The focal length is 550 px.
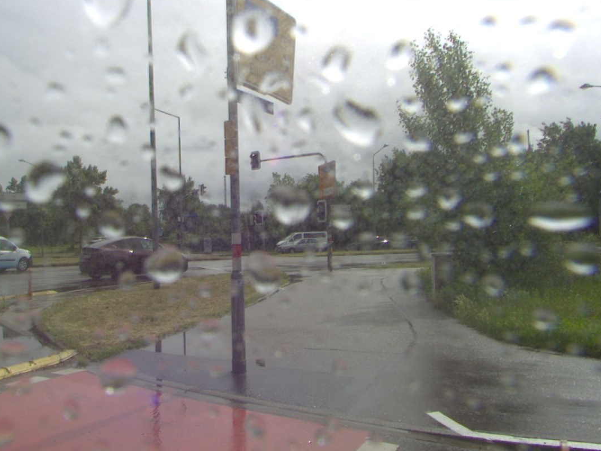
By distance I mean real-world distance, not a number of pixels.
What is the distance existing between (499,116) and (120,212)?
2033 inches

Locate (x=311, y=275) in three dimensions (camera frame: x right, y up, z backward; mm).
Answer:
(389, -2012, -23492)

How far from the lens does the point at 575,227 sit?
1590 centimetres

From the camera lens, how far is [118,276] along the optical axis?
796 inches

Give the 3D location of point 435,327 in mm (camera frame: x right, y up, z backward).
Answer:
(2093, -1563, -9176)

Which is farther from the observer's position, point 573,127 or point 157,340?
point 573,127

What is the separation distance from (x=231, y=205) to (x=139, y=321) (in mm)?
4651

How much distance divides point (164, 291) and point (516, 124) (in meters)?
9.61

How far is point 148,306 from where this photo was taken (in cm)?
1224

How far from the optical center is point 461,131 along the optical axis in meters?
14.3

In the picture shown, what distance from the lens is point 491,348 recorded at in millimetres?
7734

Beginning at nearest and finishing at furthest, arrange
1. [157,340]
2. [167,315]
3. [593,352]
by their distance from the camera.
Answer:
[593,352] < [157,340] < [167,315]

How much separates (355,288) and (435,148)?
5.20 m

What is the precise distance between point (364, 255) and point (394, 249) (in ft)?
22.8

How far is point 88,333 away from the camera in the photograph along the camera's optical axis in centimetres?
852

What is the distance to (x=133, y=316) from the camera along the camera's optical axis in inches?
430

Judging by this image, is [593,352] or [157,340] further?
[157,340]

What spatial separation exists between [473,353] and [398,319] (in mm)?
3047

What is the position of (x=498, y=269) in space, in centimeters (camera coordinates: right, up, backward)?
(399, -88, -1218)

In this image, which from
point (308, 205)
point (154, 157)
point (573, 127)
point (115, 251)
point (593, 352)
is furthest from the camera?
point (573, 127)

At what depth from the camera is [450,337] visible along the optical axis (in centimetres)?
843

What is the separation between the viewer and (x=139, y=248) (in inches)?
829

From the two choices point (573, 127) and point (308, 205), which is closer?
point (308, 205)
